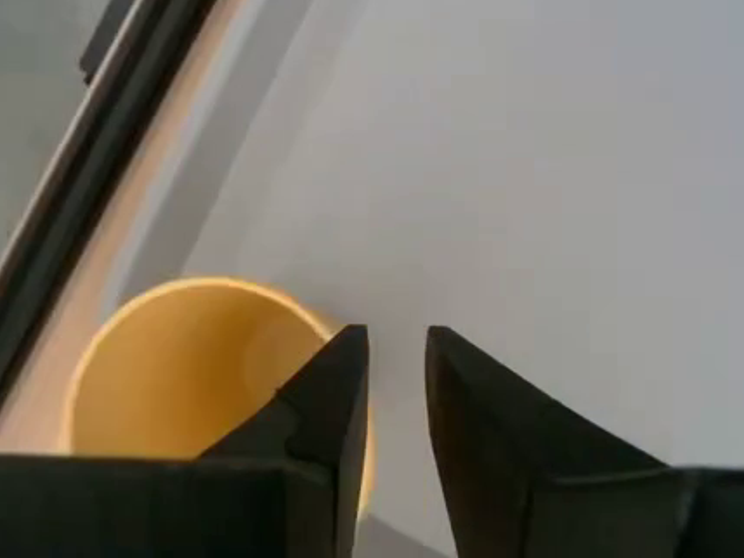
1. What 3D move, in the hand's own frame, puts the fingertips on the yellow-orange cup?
left by 70 millimeters, down by 47 millimeters, forward by 45 millimeters
